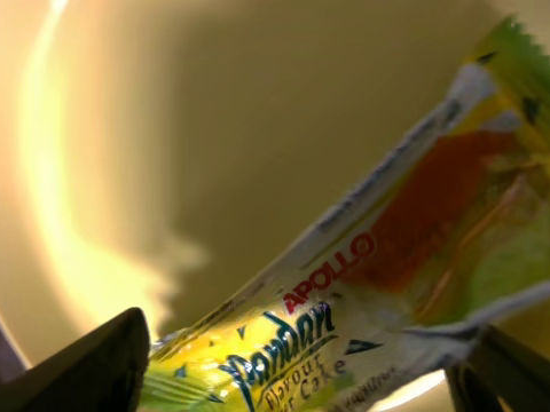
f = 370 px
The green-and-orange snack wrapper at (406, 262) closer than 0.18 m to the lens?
yes

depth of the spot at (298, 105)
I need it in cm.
The spot at (298, 105) sits about 10.6 cm away.

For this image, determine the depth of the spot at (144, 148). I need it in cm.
Around 11.8 cm.

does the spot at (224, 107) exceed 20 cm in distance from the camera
no

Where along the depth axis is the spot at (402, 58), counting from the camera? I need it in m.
0.095 m or so.

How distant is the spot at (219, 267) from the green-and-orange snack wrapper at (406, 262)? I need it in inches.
About 2.2 in, straight-line.

